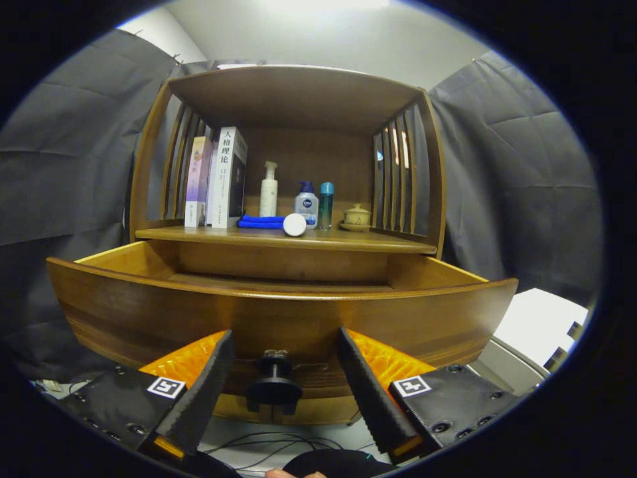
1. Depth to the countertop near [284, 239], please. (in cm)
30.5 cm
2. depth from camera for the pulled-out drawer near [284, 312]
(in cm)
13.1 cm
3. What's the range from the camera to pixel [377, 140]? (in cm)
61.6 cm
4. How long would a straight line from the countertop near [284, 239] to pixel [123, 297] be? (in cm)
22.3 cm
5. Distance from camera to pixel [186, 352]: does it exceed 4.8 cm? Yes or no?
yes
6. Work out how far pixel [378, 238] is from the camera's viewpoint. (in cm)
43.8 cm
